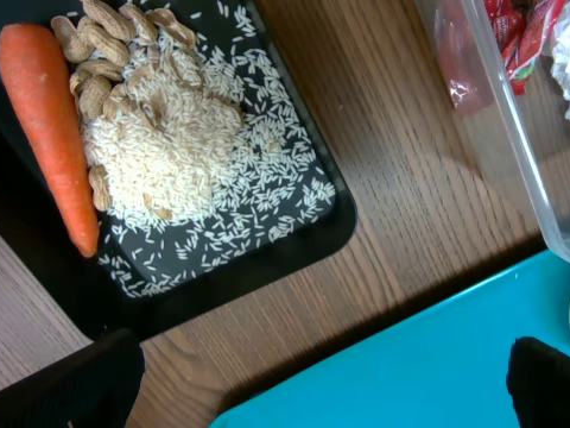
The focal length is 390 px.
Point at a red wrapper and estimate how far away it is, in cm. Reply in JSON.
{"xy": [513, 35], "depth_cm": 20.7}
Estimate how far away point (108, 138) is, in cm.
22.8
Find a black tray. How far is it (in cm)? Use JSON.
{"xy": [315, 226], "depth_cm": 25.9}
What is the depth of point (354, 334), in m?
0.293
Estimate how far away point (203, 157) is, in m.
0.234
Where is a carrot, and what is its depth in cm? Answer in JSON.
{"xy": [51, 131], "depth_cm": 21.1}
